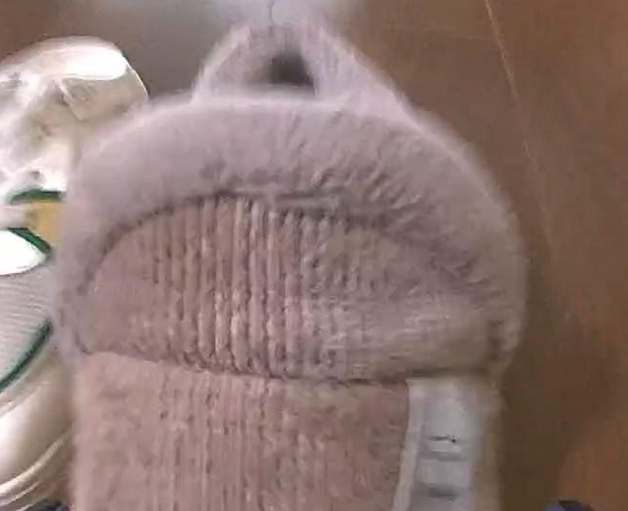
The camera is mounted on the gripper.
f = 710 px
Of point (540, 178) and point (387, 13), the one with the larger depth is point (387, 13).
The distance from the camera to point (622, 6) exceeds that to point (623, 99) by 3.5 in.
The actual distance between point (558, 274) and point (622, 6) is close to 11.8 in.
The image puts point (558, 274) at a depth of 12.3 in.
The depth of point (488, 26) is 18.0 in.
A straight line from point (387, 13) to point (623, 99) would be 6.4 in long.
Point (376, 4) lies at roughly 18.6 in from the camera.
